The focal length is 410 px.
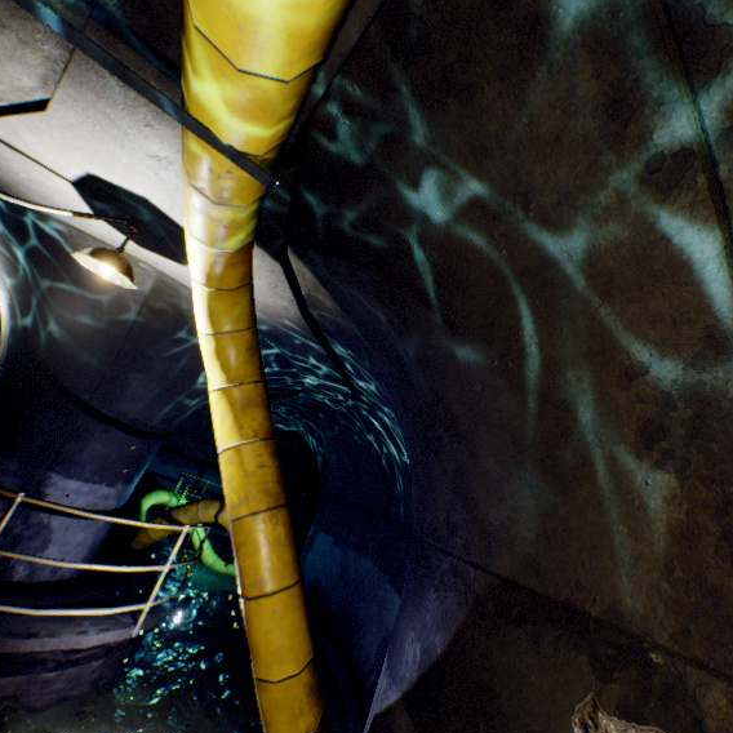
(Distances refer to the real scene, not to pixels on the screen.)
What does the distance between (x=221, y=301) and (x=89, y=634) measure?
428 centimetres

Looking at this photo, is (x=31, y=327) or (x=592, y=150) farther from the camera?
(x=31, y=327)

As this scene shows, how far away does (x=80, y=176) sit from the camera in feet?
10.5

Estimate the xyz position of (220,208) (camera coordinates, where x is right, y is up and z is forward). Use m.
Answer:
(-0.76, 0.83, 2.20)

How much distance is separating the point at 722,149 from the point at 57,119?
336 cm

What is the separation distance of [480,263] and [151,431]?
19.5ft

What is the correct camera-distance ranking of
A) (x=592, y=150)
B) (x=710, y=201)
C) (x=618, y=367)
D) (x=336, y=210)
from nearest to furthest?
1. (x=710, y=201)
2. (x=592, y=150)
3. (x=618, y=367)
4. (x=336, y=210)

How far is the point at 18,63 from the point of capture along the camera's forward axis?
2.40 metres

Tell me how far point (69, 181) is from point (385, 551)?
700 cm

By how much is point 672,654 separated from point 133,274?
3.99 m

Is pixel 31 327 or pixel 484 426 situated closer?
pixel 484 426

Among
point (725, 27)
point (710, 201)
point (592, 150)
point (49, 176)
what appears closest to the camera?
point (725, 27)

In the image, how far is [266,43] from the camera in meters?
1.13

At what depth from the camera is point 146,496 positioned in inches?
420

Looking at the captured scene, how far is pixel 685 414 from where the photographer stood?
4.41 ft

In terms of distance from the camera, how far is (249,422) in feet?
9.98

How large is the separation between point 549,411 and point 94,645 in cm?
559

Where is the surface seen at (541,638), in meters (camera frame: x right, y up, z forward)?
(0.76, -1.17, 1.74)

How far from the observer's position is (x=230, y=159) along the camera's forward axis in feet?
5.68

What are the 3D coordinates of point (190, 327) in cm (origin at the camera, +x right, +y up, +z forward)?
(-224, 50, 538)

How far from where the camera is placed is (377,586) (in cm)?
733

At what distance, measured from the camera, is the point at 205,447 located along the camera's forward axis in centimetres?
1417

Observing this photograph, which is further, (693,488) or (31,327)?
(31,327)
